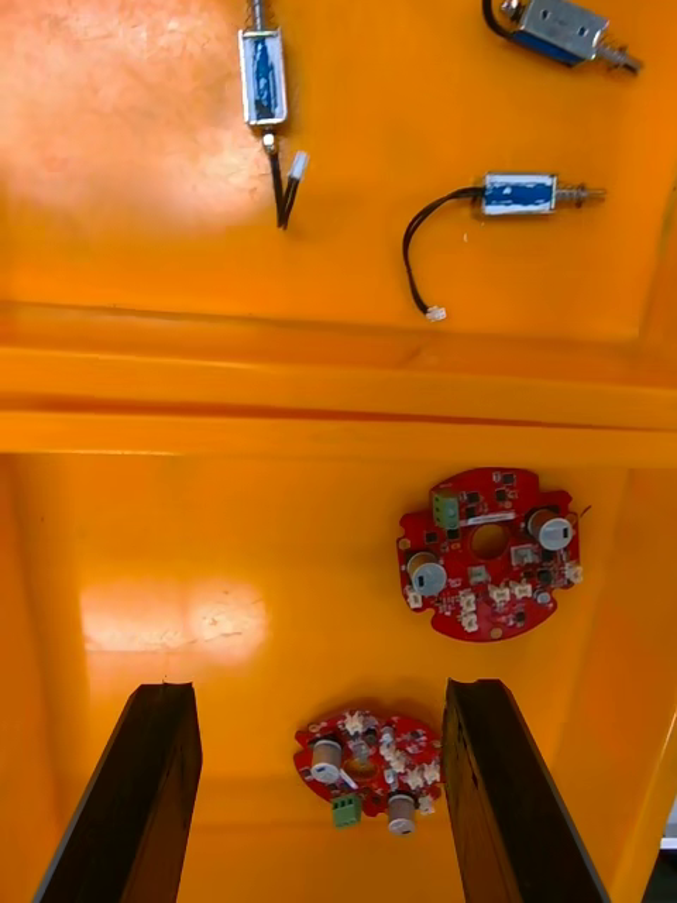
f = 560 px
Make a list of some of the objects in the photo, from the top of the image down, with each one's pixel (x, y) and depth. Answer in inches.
- red circuit board: [501, 584]; 10.8 in
- red circuit board: [382, 756]; 12.3 in

